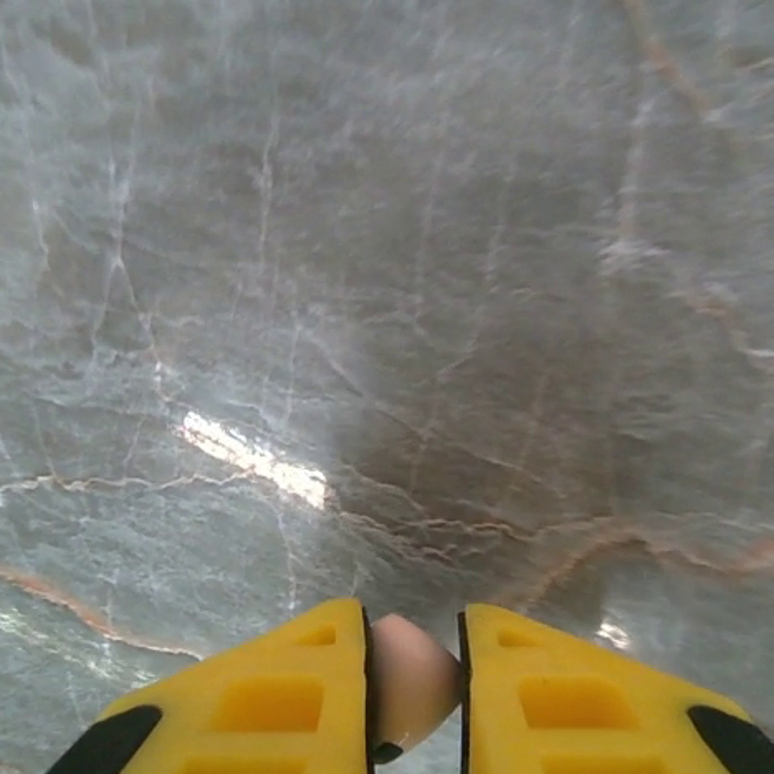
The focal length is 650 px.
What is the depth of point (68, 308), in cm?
9.9
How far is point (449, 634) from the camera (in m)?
0.10
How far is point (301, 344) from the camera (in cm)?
9.6
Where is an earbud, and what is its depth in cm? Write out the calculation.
Pixel: (412, 670)
Endpoints: (415, 625), (415, 745)
Apparent span = 745 - 625 = 120 px
Real span ≈ 1.7 cm
Distance = focal length * real span / apparent span = 650 * 1.7 / 120 = 9.2 cm
